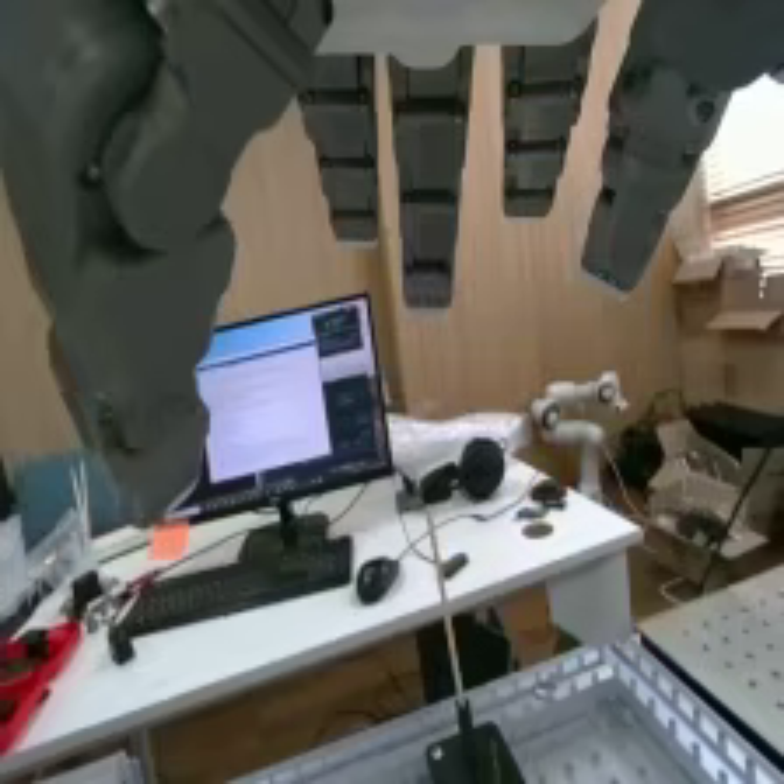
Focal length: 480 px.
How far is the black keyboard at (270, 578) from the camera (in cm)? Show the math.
Real size ~ 42.3 cm
Edges: (132, 612), (350, 560)
Size in pixels = sqrt((350 - 132)**2 + (612 - 560)**2) = 224 px
Distance = focal length * real size / size in pixels = 480 * 42.3 / 224 = 90.6 cm
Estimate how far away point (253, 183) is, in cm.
252.4
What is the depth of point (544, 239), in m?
2.822
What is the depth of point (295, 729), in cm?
165.9
